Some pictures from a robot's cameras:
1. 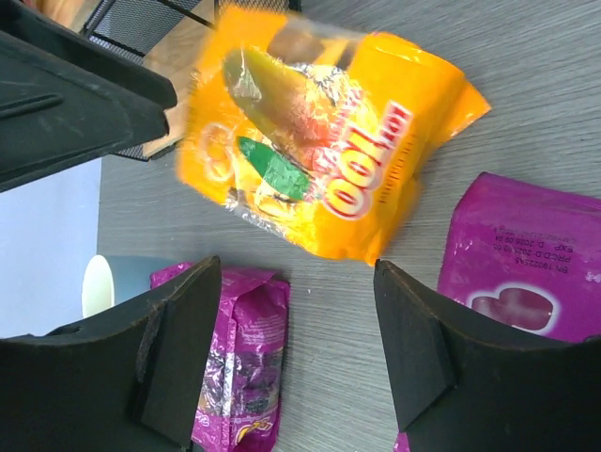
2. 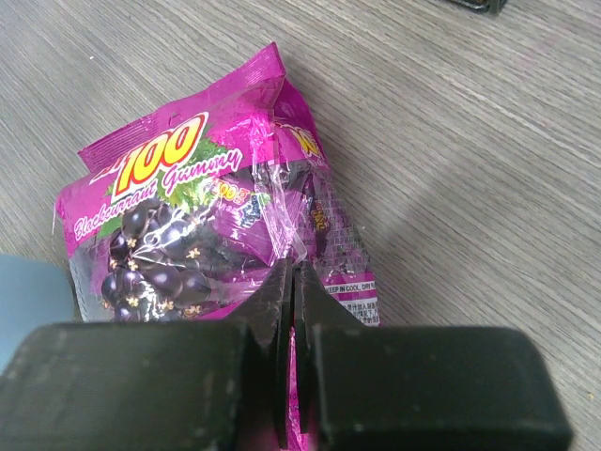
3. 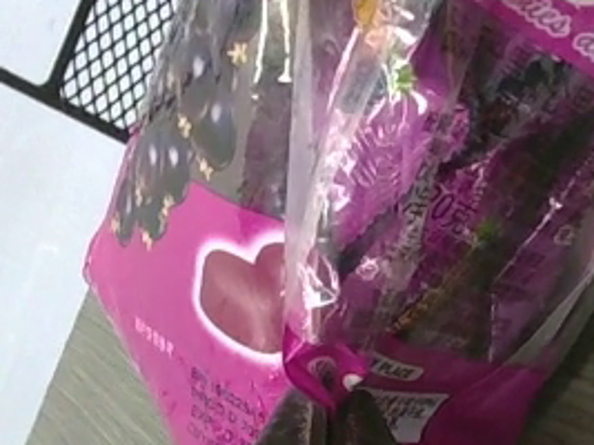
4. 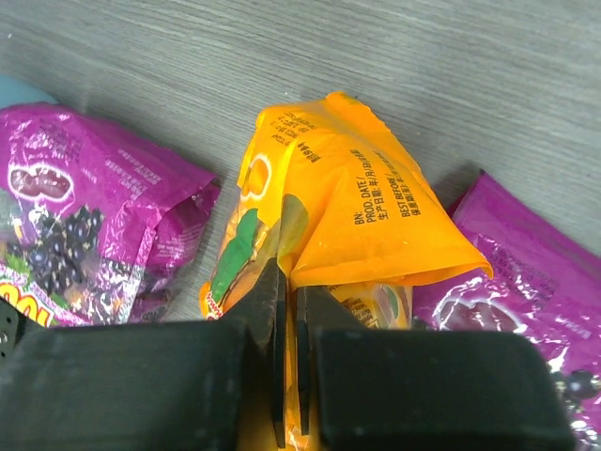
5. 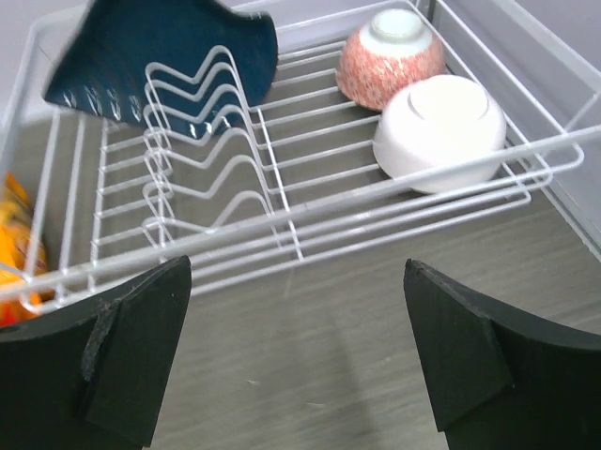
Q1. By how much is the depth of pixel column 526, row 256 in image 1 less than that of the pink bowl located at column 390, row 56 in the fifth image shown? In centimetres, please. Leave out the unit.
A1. 17.5

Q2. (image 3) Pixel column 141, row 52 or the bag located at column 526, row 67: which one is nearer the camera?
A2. bag located at column 526, row 67

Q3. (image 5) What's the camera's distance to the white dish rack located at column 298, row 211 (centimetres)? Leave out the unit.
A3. 20.0

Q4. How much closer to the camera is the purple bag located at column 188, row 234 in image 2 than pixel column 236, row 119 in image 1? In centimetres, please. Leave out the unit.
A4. 7.1

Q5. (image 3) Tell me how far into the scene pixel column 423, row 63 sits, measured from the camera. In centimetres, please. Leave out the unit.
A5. 12.0

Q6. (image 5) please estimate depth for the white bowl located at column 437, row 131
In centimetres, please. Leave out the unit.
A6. 27.6

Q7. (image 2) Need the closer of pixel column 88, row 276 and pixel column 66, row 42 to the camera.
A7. pixel column 88, row 276

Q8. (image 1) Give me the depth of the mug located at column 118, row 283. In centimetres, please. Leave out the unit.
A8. 33.7

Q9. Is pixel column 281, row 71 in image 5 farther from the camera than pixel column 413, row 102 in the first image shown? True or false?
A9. true

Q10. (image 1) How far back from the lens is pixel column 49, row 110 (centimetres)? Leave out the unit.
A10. 13.2

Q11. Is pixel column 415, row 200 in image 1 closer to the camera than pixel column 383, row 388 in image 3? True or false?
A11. false

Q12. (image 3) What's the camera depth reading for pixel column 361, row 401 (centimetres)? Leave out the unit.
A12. 13.0

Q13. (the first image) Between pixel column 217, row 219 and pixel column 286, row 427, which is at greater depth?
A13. pixel column 217, row 219

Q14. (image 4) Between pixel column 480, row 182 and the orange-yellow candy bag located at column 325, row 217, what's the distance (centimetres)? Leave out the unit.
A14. 11.9

